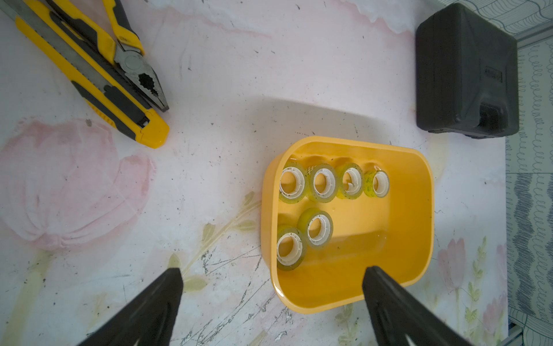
What is the range offset of the spot at x=384, y=162 behind the spot at x=60, y=325, in centimetres? Leave out the unit.

12.2

Depth estimate for the yellow utility knife near x=98, y=84, please. I need it in centimetres. Leave out the unit.

16.6

Distance of the spot at x=384, y=162 relative to the spot at x=323, y=323, in centimetres? Leave out the unit.

23.4

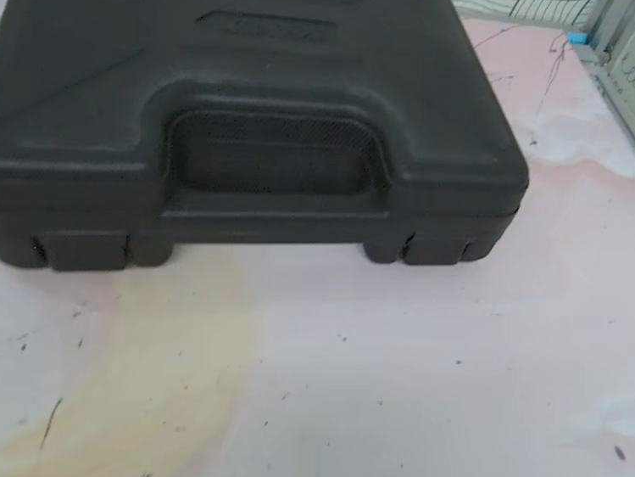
Depth estimate for the spot at x=218, y=54, please. I need it in centimetres. Leave out the unit.

27.6

Distance of the spot at x=484, y=321 relative to the spot at x=274, y=143, in centimetres? Leave out the unit.

13.3

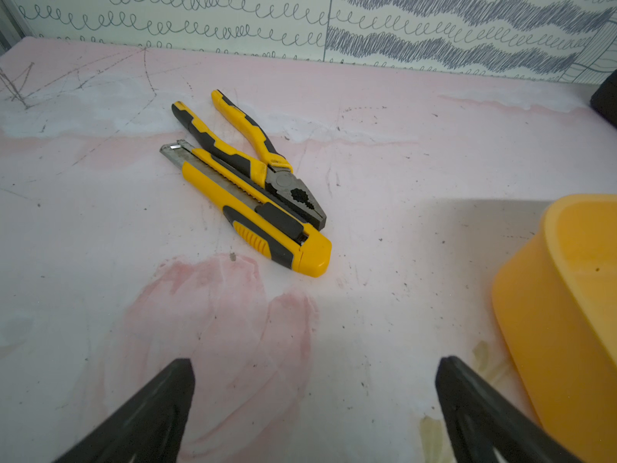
Depth estimate for the yellow utility knife near x=259, y=215, please. I need it in centimetres. Leave out the unit.

17.5

Distance of the yellow utility knife near x=259, y=215 relative to the spot at x=435, y=441, in centimetres? Leave out the unit.

15.2

